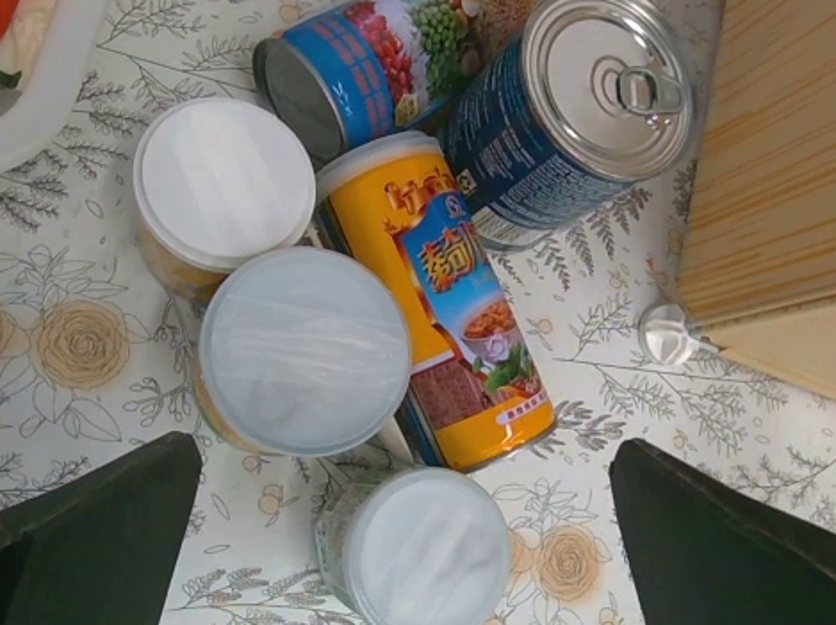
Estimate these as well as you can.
Which of the two gets the smaller horizontal pixel coordinate, the orange-yellow can at [455, 332] or the white knob? -> the orange-yellow can
Adding atmospheric haze in post, where far objects fade toward gray, which of the short pale-lidded can at [419, 554] or the white knob would keep more of its original color? -> the short pale-lidded can
From the camera's view, which side of the orange-yellow can at [455, 332] faces away from the white knob, right or left, so a sideways reach there won't hit the white knob? -> left
If the gripper ignored the item closer to the image's bottom edge, which of the short pale-lidded can at [419, 554] or the orange-yellow can at [455, 332] would it pick? -> the orange-yellow can
With one ping from a sonar on the camera, would it pick up the echo off the white knob before the one off the short pale-lidded can at [419, 554]? -> no
